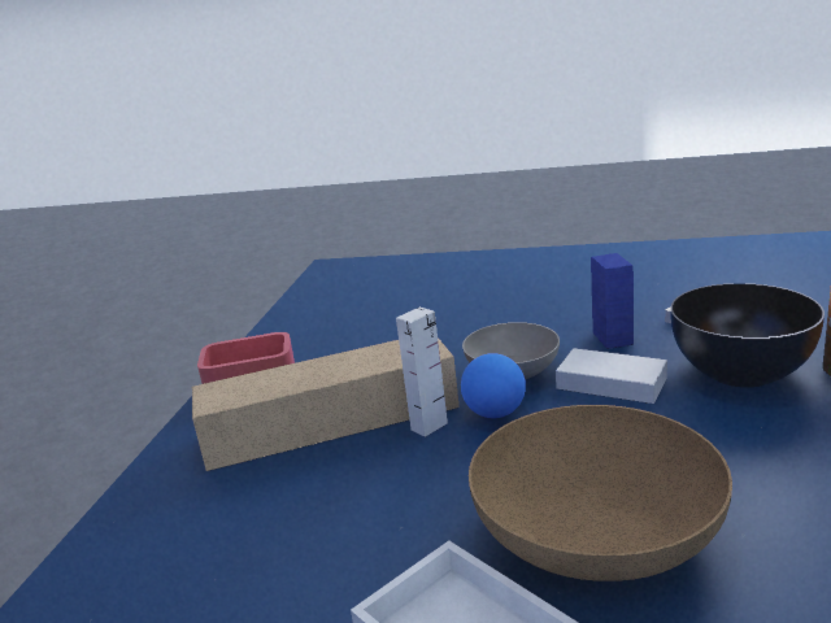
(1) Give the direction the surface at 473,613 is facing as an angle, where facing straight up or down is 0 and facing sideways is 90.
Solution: 0 degrees
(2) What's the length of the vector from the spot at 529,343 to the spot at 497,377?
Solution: 5 inches
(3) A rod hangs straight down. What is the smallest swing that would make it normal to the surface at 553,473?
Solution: 30 degrees
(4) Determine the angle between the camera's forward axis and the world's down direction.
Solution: 68 degrees
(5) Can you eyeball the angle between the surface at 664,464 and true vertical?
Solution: 48 degrees
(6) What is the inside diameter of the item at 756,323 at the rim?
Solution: 5 inches
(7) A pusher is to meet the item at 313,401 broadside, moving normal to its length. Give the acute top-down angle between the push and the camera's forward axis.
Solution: 16 degrees
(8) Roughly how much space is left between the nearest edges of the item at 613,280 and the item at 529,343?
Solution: 2 inches
